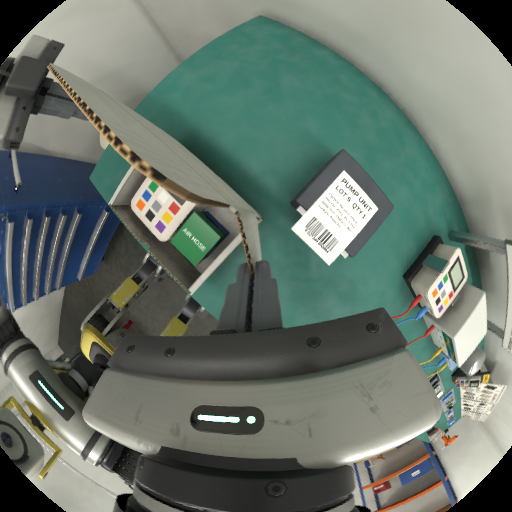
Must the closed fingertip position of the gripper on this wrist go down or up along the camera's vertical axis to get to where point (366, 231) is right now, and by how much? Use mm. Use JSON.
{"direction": "up", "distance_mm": 49}

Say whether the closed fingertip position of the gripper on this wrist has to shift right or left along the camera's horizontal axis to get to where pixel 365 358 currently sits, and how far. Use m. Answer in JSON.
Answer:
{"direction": "right", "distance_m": 0.032}

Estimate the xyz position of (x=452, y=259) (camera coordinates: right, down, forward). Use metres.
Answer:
(0.383, 0.007, 0.234)

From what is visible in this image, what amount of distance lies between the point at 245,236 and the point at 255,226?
90mm

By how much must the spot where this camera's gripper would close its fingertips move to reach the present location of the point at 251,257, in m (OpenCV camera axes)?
(-0.003, -0.012, -0.024)

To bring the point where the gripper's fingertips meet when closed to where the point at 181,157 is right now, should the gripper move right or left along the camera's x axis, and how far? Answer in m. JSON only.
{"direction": "left", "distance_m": 0.047}

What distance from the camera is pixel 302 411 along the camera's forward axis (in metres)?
0.034

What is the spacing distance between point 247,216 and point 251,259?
0.123 feet

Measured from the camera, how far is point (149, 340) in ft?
0.214

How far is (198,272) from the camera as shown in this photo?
346 millimetres

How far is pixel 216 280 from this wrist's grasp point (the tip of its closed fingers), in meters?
0.218

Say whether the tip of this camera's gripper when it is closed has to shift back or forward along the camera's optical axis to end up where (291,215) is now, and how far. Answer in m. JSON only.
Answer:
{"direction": "forward", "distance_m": 0.169}

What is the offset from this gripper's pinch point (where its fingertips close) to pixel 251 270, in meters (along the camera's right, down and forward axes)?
(-0.003, -0.003, -0.021)

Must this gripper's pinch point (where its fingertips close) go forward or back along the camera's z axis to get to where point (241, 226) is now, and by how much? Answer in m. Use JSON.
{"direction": "back", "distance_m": 0.038}

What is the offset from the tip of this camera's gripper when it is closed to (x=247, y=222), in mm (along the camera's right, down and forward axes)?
(-6, -37, -14)

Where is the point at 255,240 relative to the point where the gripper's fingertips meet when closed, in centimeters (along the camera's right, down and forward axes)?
(0.0, -2.8, 2.6)

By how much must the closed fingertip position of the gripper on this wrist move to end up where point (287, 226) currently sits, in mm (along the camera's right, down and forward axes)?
(54, -64, 173)

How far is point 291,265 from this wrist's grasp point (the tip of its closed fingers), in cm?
19.8

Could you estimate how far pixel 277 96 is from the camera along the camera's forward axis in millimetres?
272

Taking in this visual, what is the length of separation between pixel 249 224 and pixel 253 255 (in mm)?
25
